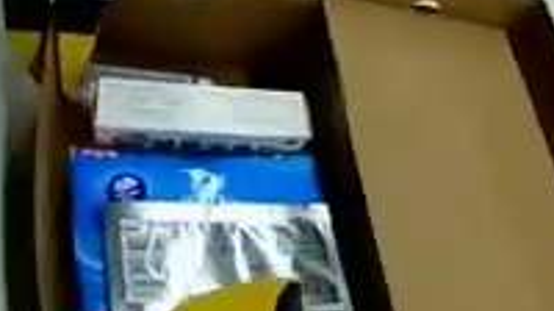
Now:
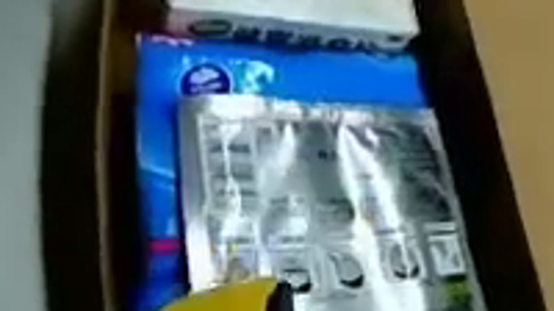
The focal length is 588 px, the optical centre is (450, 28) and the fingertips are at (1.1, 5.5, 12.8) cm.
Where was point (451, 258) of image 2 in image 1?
out of view
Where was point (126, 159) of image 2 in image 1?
[68, 251]
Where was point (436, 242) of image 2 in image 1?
out of view
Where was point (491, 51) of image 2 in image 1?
[370, 152]
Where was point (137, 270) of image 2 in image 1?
out of view
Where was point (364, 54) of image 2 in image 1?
[264, 157]
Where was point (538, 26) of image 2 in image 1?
[423, 122]
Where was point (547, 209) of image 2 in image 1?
[416, 292]
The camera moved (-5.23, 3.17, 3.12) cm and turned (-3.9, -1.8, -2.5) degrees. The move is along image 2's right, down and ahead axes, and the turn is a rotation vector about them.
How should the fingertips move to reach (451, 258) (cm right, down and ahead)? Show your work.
Same point in image 1: out of view, so can't triangulate
Depth by eye ≈ 23.1 cm
Right of the camera ≈ 0.1 cm
Down from the camera ≈ 9.5 cm
Offset = (right, down, depth) - fingertips = (0.1, 9.5, 23.1) - (1.1, 5.5, 12.8) = (-1.0, 4.0, 10.3) cm
Between the fingers? no
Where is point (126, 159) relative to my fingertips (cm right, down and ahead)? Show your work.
Same point in image 1: (68, 251)
Lens distortion: too large to triangulate
Depth by eye ≈ 19.9 cm
Right of the camera ≈ -12.6 cm
Down from the camera ≈ 5.1 cm
Offset = (right, down, depth) - fingertips = (-12.6, 5.1, 19.9) - (1.1, 5.5, 12.8) = (-13.7, -0.4, 7.1) cm
Between the fingers? no
